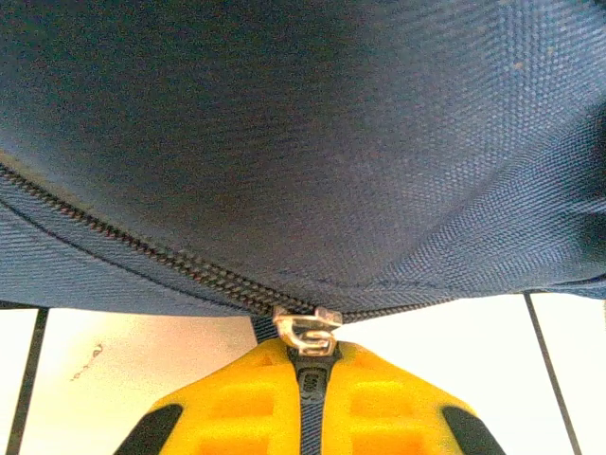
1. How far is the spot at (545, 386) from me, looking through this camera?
The spot at (545, 386) sits 152 millimeters from the camera.
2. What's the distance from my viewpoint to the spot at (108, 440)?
The distance from the camera to the spot at (108, 440) is 121 millimeters.
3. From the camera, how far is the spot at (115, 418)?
From the lens, the spot at (115, 418) is about 124 millimeters away.
